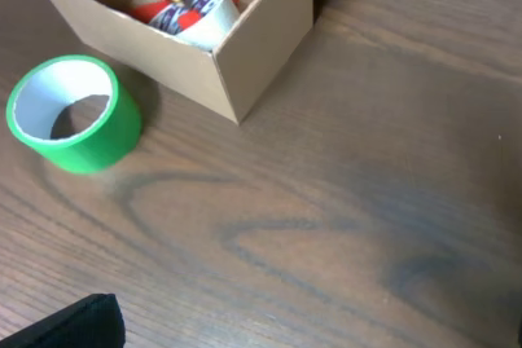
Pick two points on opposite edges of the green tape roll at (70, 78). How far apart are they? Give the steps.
Physical size ≈ 9.9 cm
Opposite edges: (31, 70), (119, 158)
Apparent size = √((119 − 31)² + (158 − 70)²) = 124 px
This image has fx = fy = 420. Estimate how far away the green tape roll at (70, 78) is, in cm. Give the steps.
Depth = focal length × physical size ÷ apparent size = 420 × 9.9 ÷ 124 = 33.5 cm
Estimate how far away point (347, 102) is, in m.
0.389
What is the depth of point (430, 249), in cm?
33.4
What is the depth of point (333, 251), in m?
0.334
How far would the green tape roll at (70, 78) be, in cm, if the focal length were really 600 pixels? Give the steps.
Depth = focal length × physical size ÷ apparent size = 600 × 9.9 ÷ 124 = 47.9 cm
